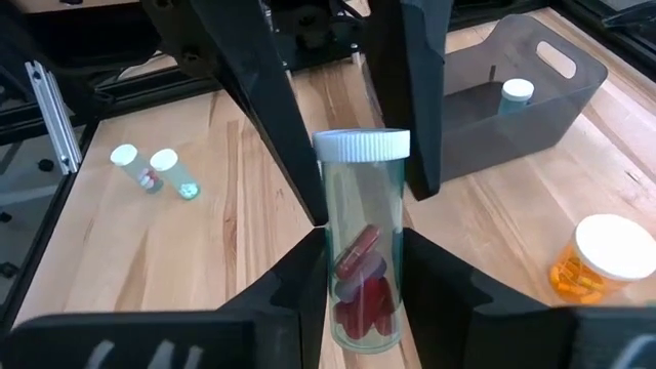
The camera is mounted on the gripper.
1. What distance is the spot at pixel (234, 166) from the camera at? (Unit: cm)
Roughly 40.0 cm
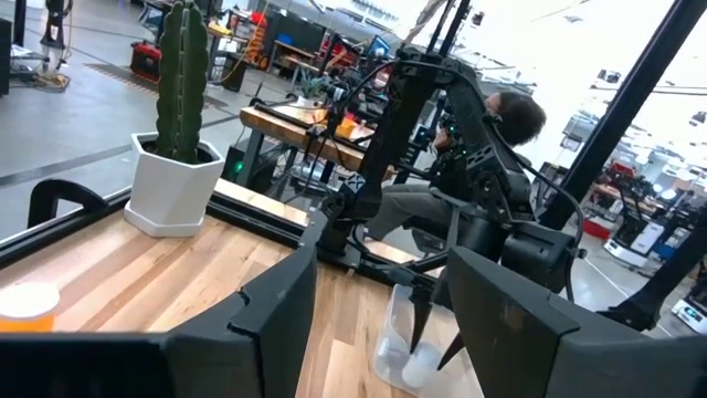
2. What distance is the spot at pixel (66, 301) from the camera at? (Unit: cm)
Roughly 42.0 cm
